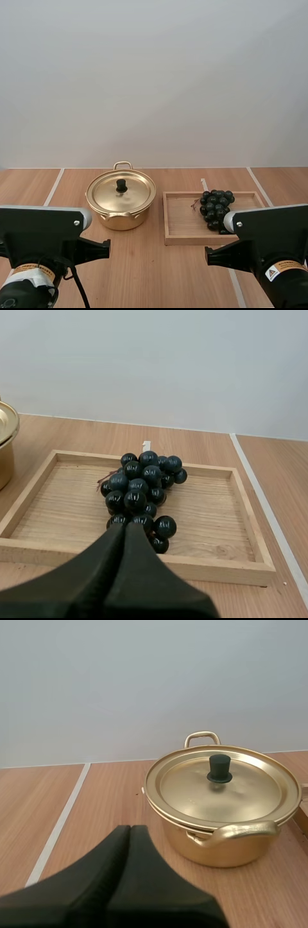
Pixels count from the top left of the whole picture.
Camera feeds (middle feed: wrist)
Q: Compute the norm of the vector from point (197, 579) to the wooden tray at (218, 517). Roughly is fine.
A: Around 8 cm.
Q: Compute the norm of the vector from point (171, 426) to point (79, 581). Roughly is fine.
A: Around 44 cm.
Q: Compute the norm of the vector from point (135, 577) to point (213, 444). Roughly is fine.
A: Around 41 cm.
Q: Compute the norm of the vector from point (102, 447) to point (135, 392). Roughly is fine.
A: Around 12 cm.
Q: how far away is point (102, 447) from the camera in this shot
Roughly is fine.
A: Estimated at 41 cm.
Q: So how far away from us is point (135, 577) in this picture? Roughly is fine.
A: It's about 6 cm away.
